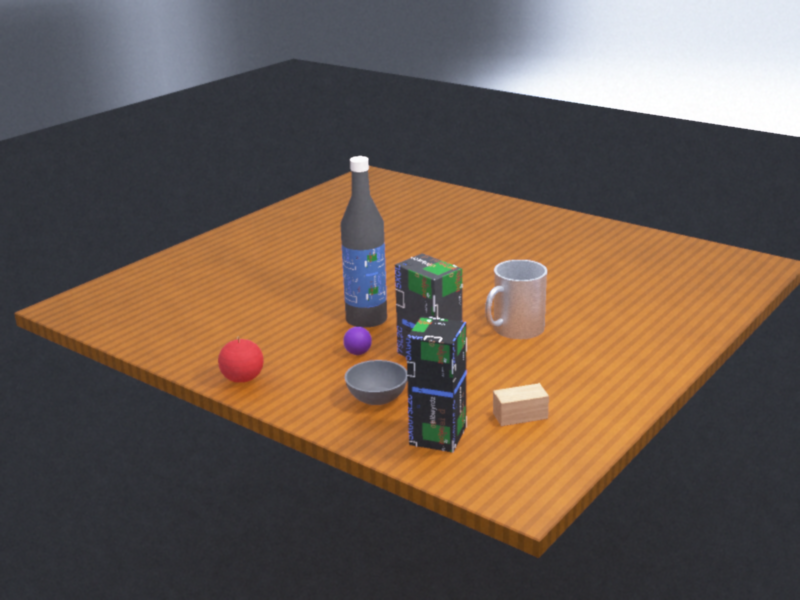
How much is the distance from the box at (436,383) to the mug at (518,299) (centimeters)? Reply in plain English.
About 37 centimetres apart.
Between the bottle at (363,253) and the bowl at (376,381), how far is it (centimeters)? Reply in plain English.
Around 25 centimetres.
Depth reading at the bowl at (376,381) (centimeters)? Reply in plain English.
The bowl at (376,381) sits about 162 centimetres away.
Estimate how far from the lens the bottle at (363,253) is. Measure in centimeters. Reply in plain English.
Roughly 175 centimetres.
